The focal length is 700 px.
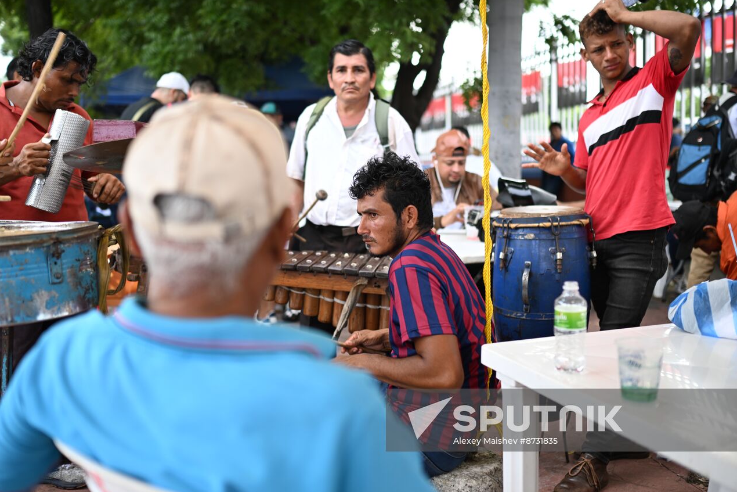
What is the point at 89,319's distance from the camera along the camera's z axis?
1145 millimetres

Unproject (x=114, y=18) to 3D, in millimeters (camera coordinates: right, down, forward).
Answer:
(-3182, -2837, 8703)

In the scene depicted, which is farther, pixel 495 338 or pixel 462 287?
pixel 495 338

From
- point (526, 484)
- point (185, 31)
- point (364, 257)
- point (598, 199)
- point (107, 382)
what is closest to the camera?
point (107, 382)

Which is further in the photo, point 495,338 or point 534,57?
point 534,57

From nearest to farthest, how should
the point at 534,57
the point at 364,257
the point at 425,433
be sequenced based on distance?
the point at 425,433, the point at 364,257, the point at 534,57

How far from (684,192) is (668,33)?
3.21 metres

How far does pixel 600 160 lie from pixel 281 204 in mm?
2698

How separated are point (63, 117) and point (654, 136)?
266 centimetres

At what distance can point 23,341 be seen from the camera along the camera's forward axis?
3.22 meters

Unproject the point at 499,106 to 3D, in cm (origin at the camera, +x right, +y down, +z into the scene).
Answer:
(134, -142, 719)

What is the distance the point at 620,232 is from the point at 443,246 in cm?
115

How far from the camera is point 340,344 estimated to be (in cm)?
270

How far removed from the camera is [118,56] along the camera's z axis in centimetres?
972

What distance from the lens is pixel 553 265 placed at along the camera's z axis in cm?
358

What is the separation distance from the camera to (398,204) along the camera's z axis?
9.08ft

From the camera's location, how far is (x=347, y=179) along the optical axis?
462 centimetres

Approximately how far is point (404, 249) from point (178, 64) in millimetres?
6408

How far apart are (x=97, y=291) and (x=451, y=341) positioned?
1431mm

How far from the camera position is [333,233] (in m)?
4.73

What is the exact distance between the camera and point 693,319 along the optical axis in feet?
7.77

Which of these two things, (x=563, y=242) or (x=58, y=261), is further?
(x=563, y=242)

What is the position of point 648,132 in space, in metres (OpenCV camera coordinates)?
(1.29, -0.52, 3.26)
